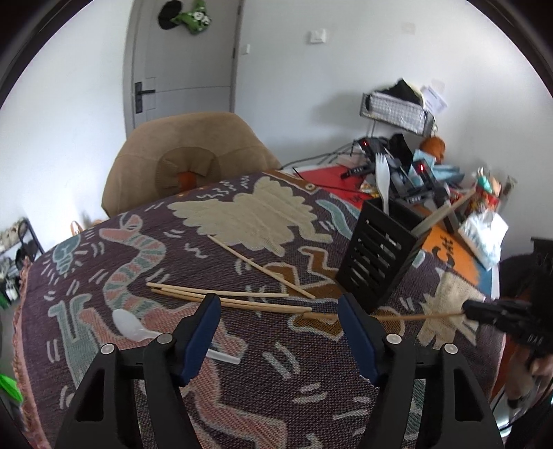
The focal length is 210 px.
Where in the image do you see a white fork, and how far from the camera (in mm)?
[382,180], 216 mm

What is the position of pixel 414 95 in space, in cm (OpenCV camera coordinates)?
(44.8, -47.8, 47.0)

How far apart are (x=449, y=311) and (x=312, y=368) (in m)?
0.234

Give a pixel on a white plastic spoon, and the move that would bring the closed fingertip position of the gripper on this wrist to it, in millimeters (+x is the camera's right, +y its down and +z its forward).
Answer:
(133,330), offset (-153, 60, 42)

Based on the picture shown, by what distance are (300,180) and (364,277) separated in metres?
0.345

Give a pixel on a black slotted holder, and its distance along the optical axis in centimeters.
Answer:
(380, 252), 20.7 centimeters

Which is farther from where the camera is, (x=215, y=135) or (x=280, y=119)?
(x=280, y=119)

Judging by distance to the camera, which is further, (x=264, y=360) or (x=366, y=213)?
(x=366, y=213)

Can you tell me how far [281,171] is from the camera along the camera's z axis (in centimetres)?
58.0

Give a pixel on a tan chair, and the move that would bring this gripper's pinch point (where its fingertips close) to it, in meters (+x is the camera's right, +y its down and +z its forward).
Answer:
[187, 166], offset (-0.280, -0.263, 0.455)

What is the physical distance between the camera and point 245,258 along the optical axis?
0.293 meters

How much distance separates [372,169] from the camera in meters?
0.496

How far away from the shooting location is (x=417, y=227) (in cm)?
18.5

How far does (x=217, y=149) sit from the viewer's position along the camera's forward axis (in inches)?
23.20

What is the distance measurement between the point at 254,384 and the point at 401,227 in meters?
0.204

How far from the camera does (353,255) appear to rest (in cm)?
24.4

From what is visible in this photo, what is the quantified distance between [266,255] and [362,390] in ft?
0.720

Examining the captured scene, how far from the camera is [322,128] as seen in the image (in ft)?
3.155

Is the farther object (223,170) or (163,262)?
(223,170)

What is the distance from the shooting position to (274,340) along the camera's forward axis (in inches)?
8.17

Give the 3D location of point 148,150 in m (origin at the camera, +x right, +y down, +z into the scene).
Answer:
(-0.389, -0.269, 0.509)
